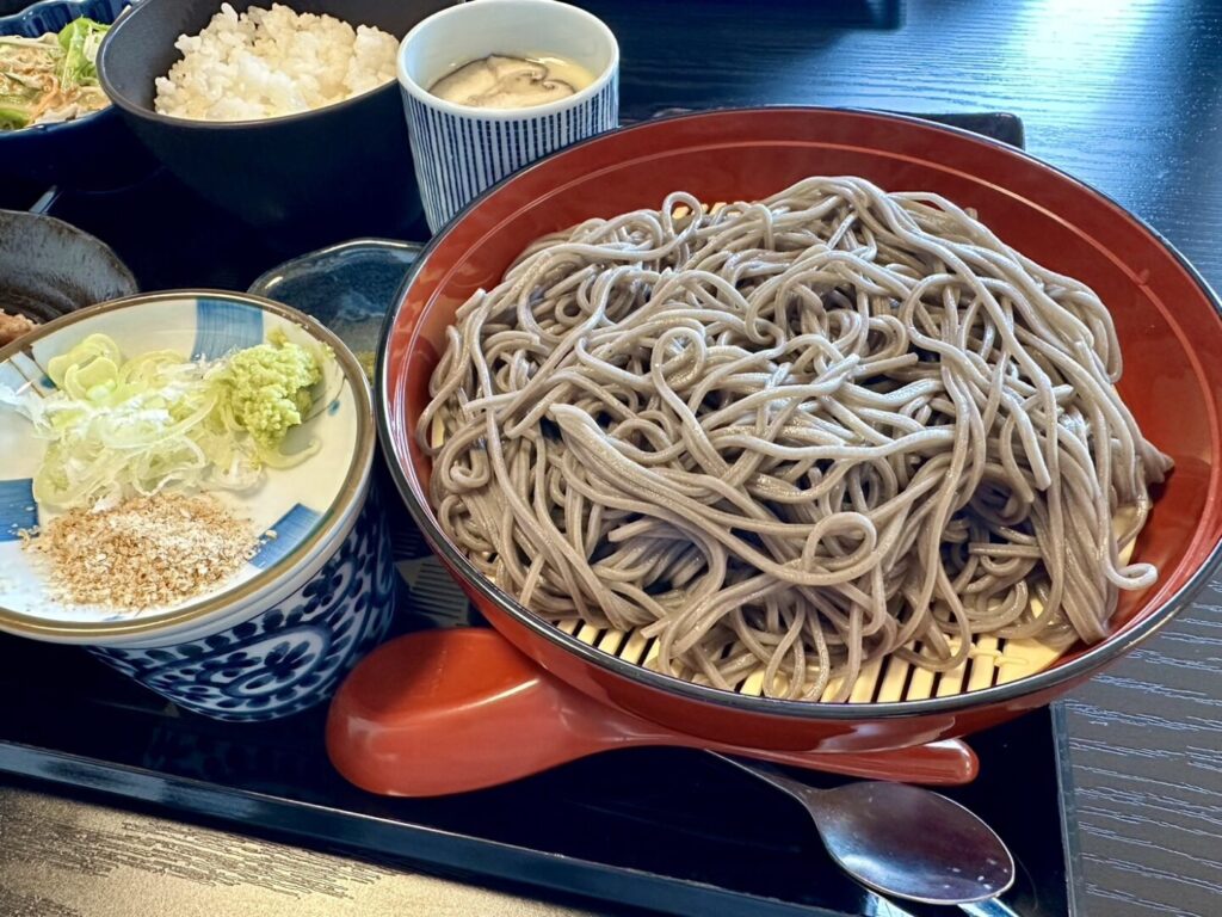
What's the depth of the small ceramic dish at [344, 287] in this frame?
Options: 173.1 centimetres | 38.0 centimetres | 63.0 centimetres | 104.4 centimetres
Answer:
38.0 centimetres
How far is the ground sesame seed from where the picture was taken?
Options: 27.6 centimetres | 6.6 centimetres | 56.4 centimetres | 13.5 centimetres
Answer:
27.6 centimetres
depth from camera for the pile of soba noodle
Options: 28.2 centimetres | 11.9 centimetres | 7.7 centimetres | 18.3 centimetres
Answer:
28.2 centimetres
